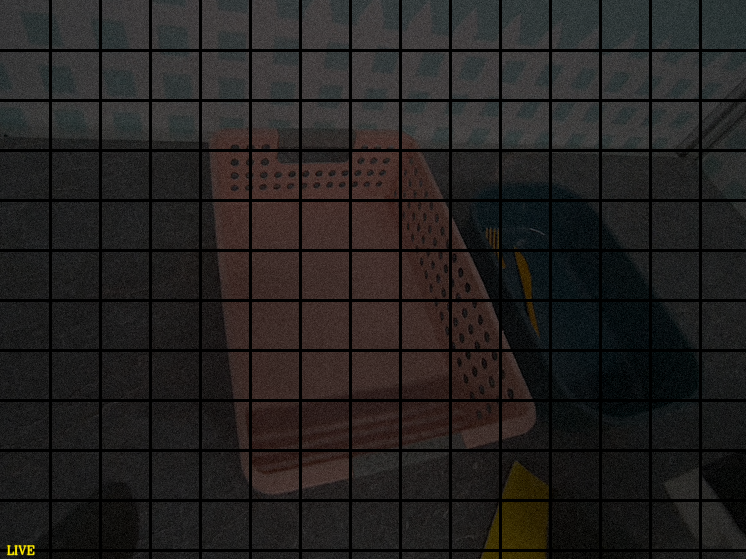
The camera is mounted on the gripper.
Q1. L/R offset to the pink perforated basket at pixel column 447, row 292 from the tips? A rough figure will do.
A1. Right 11 centimeters

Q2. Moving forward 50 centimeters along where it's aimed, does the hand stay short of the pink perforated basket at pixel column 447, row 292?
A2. No

